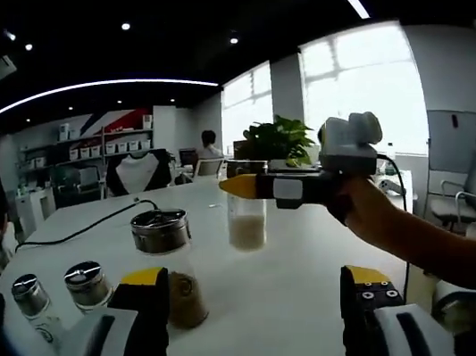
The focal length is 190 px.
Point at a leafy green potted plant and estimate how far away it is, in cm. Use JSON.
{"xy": [282, 139], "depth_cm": 91.9}
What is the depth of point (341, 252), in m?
0.289
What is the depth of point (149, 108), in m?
4.352
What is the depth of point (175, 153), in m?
4.779
